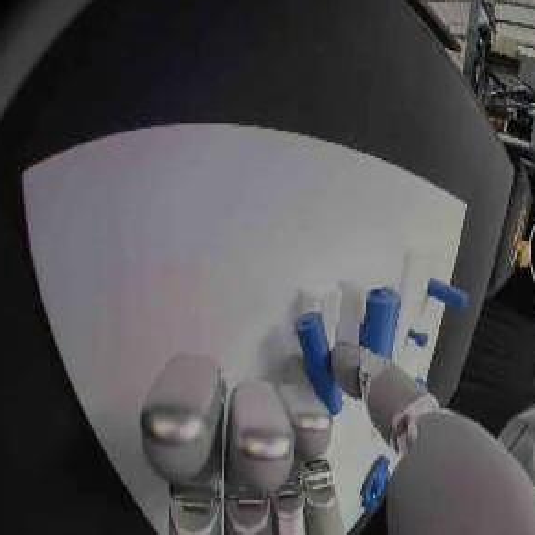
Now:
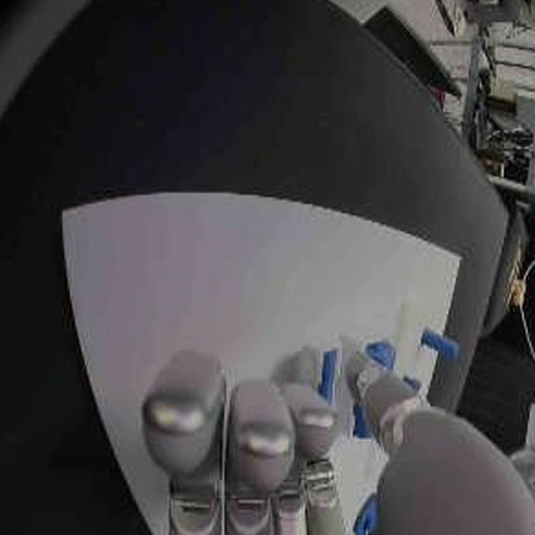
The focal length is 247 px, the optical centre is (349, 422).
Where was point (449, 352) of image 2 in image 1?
[457, 302]
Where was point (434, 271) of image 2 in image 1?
[441, 216]
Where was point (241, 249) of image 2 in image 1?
[232, 183]
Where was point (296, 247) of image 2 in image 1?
[293, 181]
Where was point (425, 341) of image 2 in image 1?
[431, 292]
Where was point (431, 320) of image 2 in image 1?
[437, 271]
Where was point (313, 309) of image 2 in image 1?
[313, 250]
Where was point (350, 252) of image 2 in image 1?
[351, 190]
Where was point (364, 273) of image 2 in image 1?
[368, 213]
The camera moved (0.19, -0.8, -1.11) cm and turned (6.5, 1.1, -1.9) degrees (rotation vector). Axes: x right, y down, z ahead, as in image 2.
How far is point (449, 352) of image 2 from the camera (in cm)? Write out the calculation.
In image 1: (457, 302)
Lens distortion: too large to triangulate
Depth ≈ 25.3 cm
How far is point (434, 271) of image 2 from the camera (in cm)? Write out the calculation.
In image 1: (441, 216)
Lens distortion: too large to triangulate
Depth ≈ 24.8 cm
